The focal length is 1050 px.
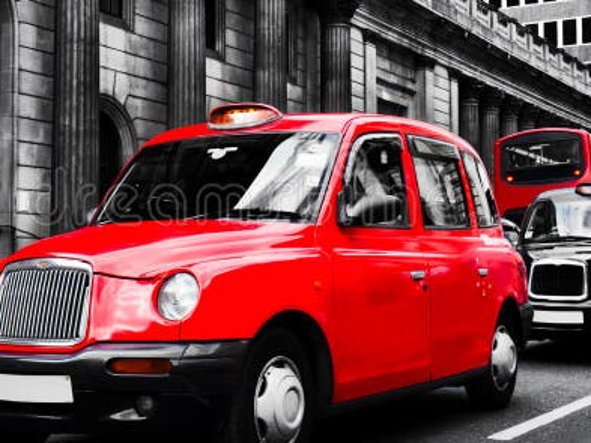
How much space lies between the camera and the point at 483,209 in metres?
8.19

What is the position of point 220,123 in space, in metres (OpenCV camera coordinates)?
(-0.49, -0.63, 6.76)

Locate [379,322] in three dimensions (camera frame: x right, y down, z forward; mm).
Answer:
(499, 598, 6308)

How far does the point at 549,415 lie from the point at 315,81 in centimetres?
2106

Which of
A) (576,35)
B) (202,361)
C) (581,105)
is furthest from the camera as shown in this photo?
(576,35)

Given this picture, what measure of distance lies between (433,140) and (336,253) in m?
1.93

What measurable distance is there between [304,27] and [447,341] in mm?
21887

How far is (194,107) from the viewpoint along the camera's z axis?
847 inches

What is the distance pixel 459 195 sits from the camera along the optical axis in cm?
780

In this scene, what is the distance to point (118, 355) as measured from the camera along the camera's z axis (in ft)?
16.2

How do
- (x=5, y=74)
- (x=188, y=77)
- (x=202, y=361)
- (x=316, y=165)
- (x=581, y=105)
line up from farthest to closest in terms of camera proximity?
1. (x=581, y=105)
2. (x=188, y=77)
3. (x=5, y=74)
4. (x=316, y=165)
5. (x=202, y=361)

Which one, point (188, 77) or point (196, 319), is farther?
point (188, 77)

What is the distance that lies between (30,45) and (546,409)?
519 inches

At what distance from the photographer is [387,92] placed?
3361 cm

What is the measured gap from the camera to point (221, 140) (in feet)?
21.8

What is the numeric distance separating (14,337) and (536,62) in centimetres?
4497

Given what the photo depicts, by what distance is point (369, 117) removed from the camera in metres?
6.80

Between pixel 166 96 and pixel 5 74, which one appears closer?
pixel 5 74

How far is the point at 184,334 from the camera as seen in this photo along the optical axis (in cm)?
500

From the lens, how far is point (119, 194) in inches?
265

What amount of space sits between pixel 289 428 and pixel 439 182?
104 inches

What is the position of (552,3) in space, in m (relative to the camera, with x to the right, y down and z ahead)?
(17.67, -15.01, 72.63)

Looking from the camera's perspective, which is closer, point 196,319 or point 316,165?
point 196,319
